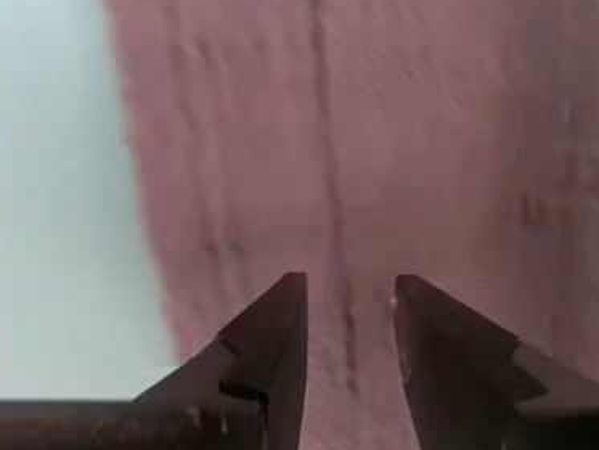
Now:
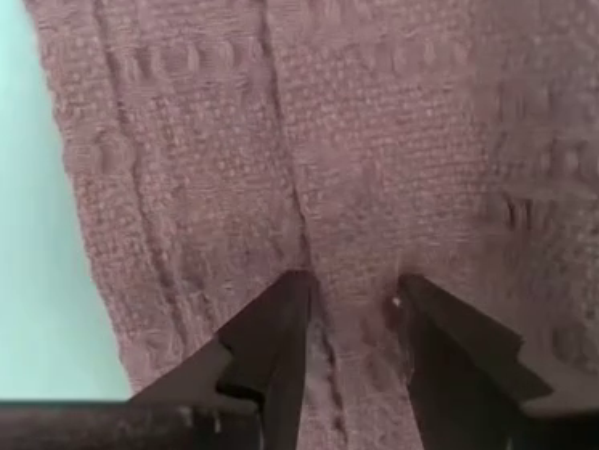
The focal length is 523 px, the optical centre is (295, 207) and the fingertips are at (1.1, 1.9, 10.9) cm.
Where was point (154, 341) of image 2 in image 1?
[197, 301]
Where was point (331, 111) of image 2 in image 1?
[372, 109]
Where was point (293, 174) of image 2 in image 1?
[332, 162]
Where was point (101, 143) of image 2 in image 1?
[163, 122]
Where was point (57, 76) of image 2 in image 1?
[127, 60]
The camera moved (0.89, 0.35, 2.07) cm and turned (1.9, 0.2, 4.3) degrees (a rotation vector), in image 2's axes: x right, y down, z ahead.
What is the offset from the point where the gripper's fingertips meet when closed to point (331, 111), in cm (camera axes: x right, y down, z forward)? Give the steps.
In image 1: (372, 109)
Lens distortion: small
With the camera's turn undone = (372, 109) rotated by (-1.9, -0.2, -4.3) degrees = (363, 121)
Disparity in x = 363 - 331 = 32 px
Pixels from centre = 363 - 295 = 68 px
Depth = (focal length * move right - pixels from centre * move ahead) / disparity = (523 * 0.89 - 68 * 2.07) / 32 = (465.47 - 140.76) / 32 = 324.71 / 32 = 10.1 cm
Right of the camera = (x - centre x) * depth / focal length = (331 - 295) * 10.1 / 523 = 0.7 cm
Down from the camera = (y - centre y) * depth / focal length = (111 - 207) * 10.1 / 523 = -1.9 cm
Offset = (right, down, depth) - fingertips = (0.7, -1.9, 10.1) - (1.1, 1.9, 10.9) = (-0.4, -3.8, -0.8) cm
Between the fingers? no
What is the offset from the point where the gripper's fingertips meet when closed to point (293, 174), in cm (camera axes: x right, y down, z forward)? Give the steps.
In image 1: (332, 162)
Lens distortion: small
With the camera's turn undone = (332, 162) rotated by (-1.9, -0.2, -4.3) degrees = (327, 177)
Disparity in x = 327 - 293 = 34 px
Pixels from centre = 327 - 295 = 32 px
Depth = (focal length * move right - pixels from centre * move ahead) / disparity = (523 * 0.89 - 32 * 2.07) / 34 = (465.47 - 66.24) / 34 = 399.23 / 34 = 11.7 cm
Right of the camera = (x - centre x) * depth / focal length = (293 - 295) * 11.7 / 523 = 0.0 cm
Down from the camera = (y - centre y) * depth / focal length = (174 - 207) * 11.7 / 523 = -0.7 cm
Offset = (right, down, depth) - fingertips = (0.0, -0.7, 11.7) - (1.1, 1.9, 10.9) = (-1.1, -2.6, 0.8) cm
Between the fingers? no
